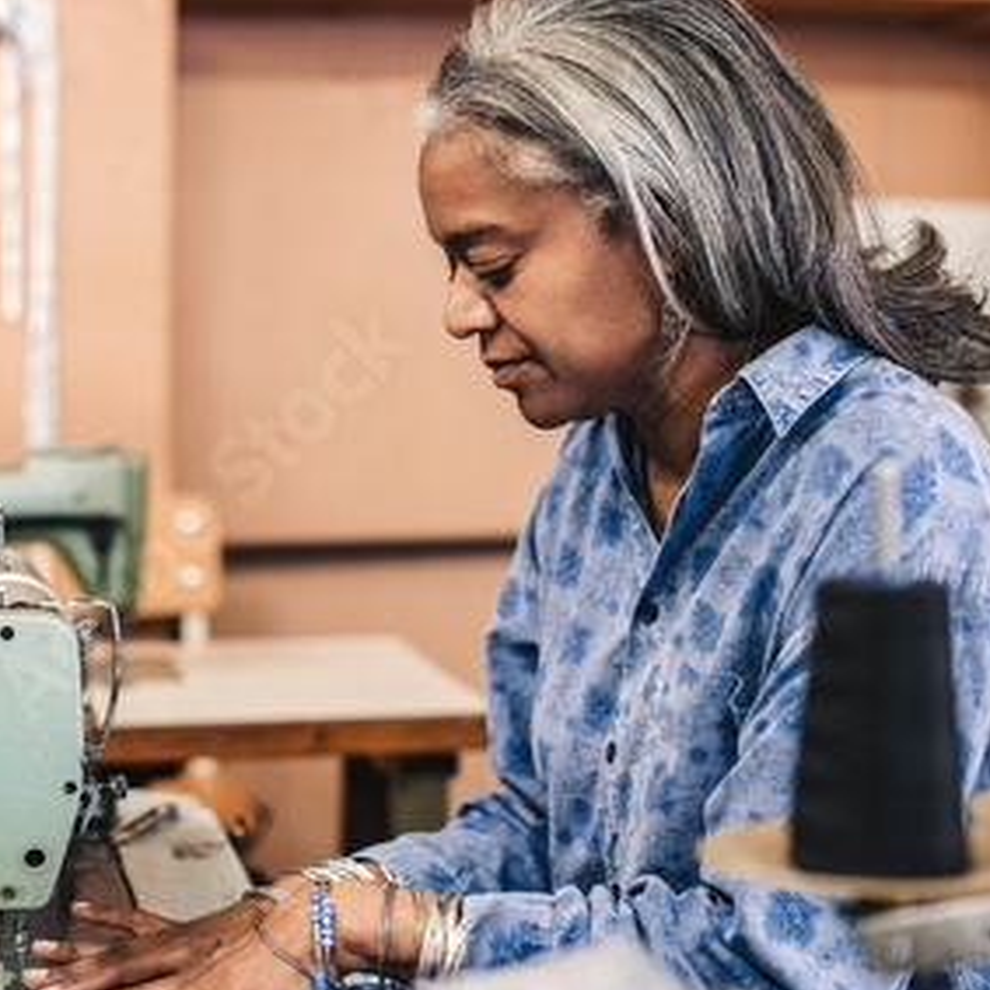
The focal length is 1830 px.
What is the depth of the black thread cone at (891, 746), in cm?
85.1
